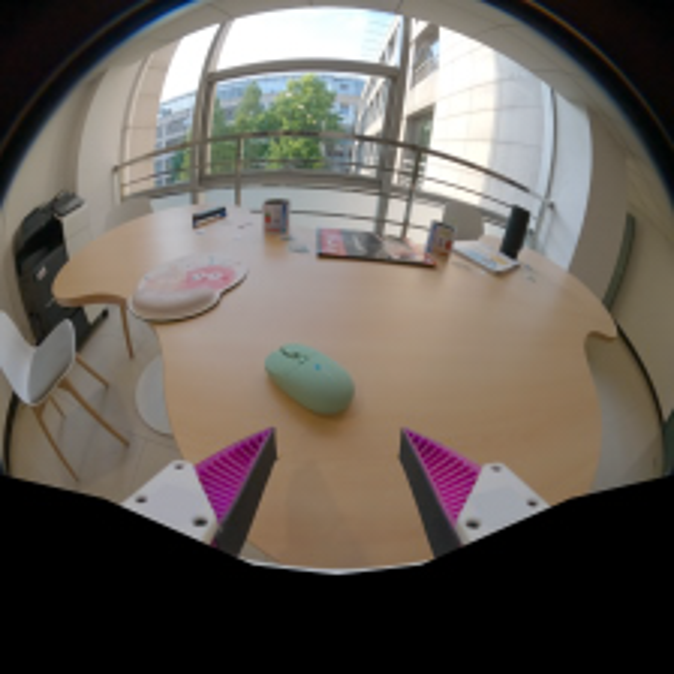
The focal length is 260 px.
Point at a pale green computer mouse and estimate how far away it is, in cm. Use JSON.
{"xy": [308, 374], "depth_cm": 24.7}
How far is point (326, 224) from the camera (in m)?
1.920
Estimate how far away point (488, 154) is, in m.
1.676
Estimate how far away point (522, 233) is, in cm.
74.1
